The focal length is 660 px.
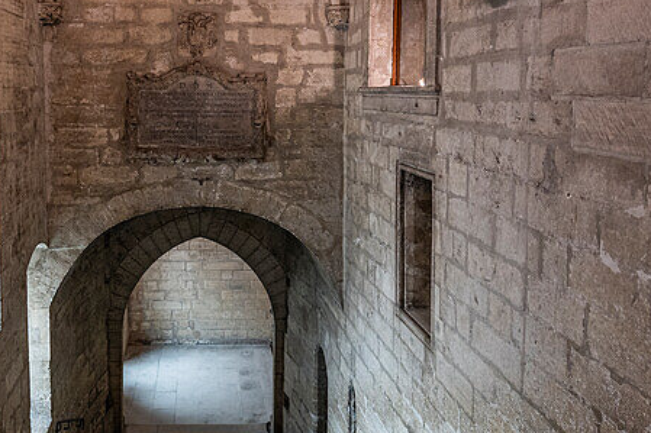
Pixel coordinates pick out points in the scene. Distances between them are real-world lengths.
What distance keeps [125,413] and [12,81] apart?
6.26 meters

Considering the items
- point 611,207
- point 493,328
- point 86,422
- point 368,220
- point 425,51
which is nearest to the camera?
point 611,207

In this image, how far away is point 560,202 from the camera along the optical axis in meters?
2.85

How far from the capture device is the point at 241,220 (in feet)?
29.5

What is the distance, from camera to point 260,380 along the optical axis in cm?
1116

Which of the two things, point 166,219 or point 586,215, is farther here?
point 166,219

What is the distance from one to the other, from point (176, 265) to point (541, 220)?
9.69 m

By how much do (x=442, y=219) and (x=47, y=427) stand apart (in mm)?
4600

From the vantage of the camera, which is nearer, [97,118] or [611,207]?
[611,207]

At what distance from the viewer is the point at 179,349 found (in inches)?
477

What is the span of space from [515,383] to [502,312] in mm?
315

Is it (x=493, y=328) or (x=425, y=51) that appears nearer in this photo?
(x=493, y=328)

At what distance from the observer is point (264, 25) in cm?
655

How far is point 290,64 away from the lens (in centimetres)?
666

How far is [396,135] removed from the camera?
16.5 ft

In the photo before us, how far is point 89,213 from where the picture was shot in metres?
6.55

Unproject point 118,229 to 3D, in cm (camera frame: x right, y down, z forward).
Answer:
(-279, 16, 856)

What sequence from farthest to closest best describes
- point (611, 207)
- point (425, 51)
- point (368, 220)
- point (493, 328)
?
point (368, 220) > point (425, 51) > point (493, 328) > point (611, 207)

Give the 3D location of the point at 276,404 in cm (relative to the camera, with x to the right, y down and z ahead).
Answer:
(-77, 256, 965)

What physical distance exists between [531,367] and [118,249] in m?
6.70

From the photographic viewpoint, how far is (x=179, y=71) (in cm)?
643

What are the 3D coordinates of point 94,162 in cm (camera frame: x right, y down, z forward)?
(-240, -55, 650)

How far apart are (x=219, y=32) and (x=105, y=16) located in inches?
46.7
